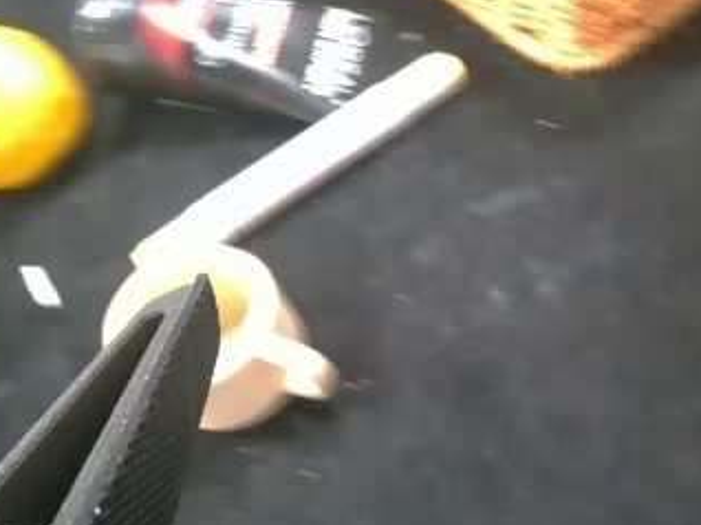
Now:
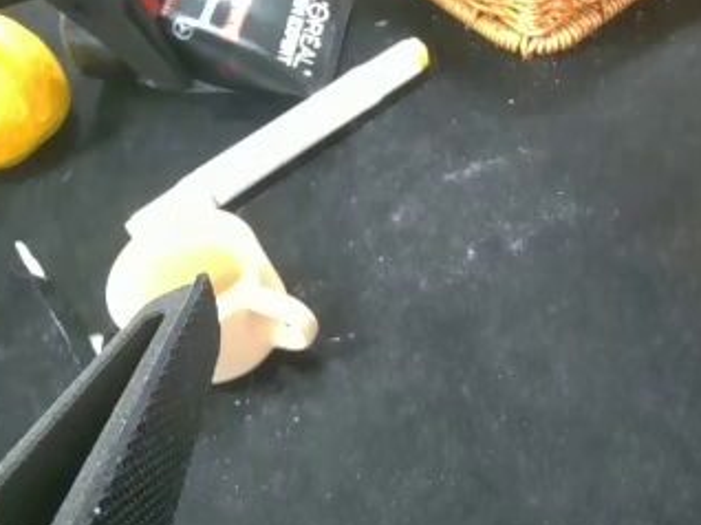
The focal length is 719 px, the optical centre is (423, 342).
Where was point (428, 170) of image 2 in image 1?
[456, 202]
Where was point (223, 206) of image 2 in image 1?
[238, 239]
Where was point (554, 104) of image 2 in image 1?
[591, 129]
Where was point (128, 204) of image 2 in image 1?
[139, 231]
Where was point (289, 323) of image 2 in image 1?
[302, 373]
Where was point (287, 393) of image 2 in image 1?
[297, 443]
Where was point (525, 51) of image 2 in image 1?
[564, 70]
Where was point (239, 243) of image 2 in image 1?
[251, 281]
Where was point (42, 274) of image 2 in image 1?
[49, 303]
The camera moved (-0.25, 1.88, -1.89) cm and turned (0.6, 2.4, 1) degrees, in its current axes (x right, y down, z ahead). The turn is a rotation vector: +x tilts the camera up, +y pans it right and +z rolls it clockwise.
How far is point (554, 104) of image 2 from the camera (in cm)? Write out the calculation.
Same point in image 1: (591, 129)
Lens distortion: small
Without the rotation = (591, 129) rotated by (-0.6, -2.4, -1) degrees = (555, 136)
Disparity in y = 136 − 104 = 32 px
Pixels from centre = 136 − 342 = -206 px
Depth = (focal length × move down − pixels from centre × move ahead) / disparity = (719 × 1.88 − (-206) × (-1.89)) / 32 = (1351.72 − 389.34) / 32 = 962.38 / 32 = 30.1 cm
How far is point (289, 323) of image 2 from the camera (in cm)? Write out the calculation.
Same point in image 1: (302, 373)
Lens distortion: small
Without the rotation = (302, 373) rotated by (-0.6, -2.4, -1) degrees = (271, 383)
Disparity in y = 383 − 323 = 60 px
Pixels from centre = 383 − 342 = 41 px
Depth = (focal length × move down − pixels from centre × move ahead) / disparity = (719 × 1.88 − 41 × (-1.89)) / 60 = (1351.72 − (-77.49)) / 60 = 1429.21 / 60 = 23.8 cm
